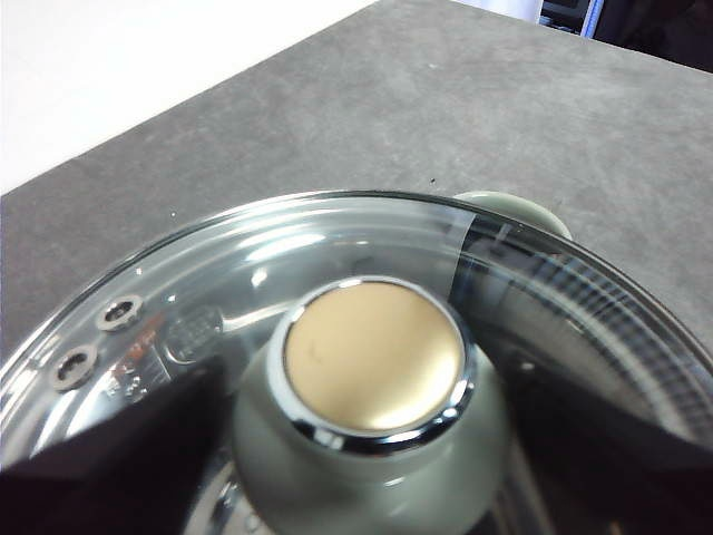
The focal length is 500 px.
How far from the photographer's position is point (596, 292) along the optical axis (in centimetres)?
19.9

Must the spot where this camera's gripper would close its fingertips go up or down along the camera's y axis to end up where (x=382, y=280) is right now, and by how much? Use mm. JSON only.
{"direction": "up", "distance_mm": 24}

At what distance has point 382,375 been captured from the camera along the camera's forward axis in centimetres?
10.8

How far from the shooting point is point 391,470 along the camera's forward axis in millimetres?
102

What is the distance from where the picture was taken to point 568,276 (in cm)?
20.4

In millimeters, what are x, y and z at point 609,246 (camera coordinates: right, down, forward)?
(193, -17, 400)

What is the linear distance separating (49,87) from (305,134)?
22.3 centimetres

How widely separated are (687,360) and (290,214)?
161 mm

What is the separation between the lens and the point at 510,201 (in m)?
0.252

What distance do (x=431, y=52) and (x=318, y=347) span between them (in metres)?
0.588

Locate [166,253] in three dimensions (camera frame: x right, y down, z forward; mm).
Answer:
(-79, -6, 202)

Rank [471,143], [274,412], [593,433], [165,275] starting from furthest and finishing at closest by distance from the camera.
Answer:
[471,143]
[165,275]
[274,412]
[593,433]

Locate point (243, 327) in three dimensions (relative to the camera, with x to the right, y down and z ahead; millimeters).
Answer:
(-48, 23, 201)

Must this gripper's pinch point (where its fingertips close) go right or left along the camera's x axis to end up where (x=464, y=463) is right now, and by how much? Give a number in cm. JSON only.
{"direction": "right", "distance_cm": 2.2}

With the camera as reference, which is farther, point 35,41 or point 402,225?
point 35,41

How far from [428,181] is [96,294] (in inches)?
12.69

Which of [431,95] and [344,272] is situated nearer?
[344,272]

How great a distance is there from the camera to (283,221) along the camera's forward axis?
217 mm

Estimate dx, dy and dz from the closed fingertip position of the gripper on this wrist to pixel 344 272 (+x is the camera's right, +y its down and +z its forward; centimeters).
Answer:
(-0.8, -2.5, 8.3)

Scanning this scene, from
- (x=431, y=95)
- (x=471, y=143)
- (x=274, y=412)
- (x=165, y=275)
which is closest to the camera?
(x=274, y=412)

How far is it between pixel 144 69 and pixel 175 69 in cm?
3.6

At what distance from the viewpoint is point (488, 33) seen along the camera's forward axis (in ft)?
2.153

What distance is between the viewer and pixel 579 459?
3.74 inches

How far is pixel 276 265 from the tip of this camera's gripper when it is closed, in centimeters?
9.1

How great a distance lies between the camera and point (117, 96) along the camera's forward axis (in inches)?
19.18

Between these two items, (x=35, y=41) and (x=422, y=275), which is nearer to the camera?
(x=422, y=275)

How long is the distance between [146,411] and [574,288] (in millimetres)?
165
